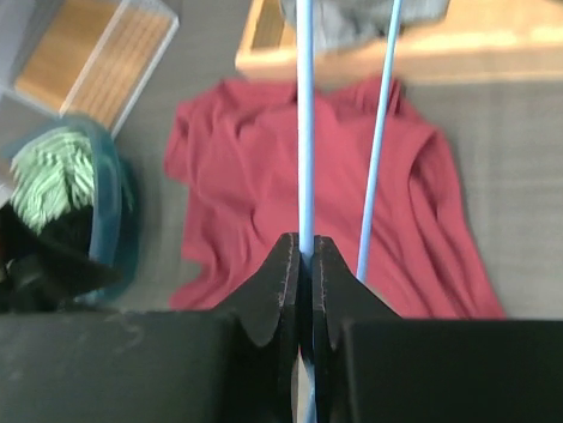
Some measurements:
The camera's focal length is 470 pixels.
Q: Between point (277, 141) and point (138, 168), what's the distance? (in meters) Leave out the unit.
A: 0.237
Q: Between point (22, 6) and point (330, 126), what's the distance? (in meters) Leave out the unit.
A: 0.755
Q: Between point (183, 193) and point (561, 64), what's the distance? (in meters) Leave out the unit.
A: 0.409
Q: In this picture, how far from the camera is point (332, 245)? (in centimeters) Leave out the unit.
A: 13.0
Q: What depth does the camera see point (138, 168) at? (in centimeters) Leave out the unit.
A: 61.2
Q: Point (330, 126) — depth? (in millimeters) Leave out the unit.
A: 419
